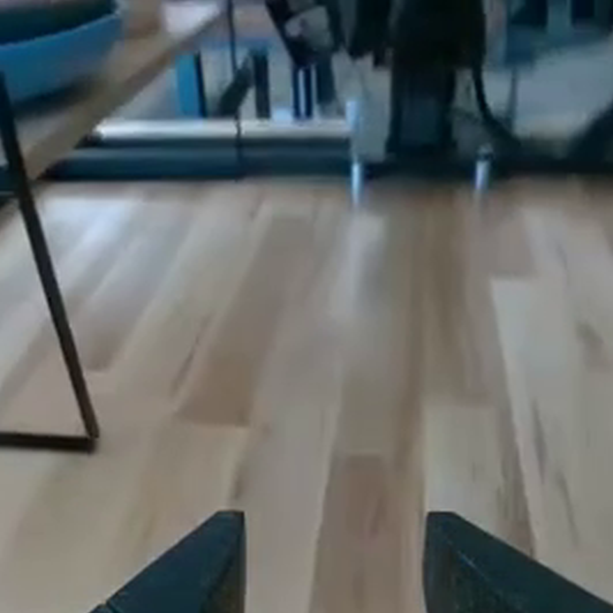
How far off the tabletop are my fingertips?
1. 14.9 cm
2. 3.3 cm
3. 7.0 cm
1
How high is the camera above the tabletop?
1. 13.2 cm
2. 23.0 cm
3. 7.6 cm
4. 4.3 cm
2
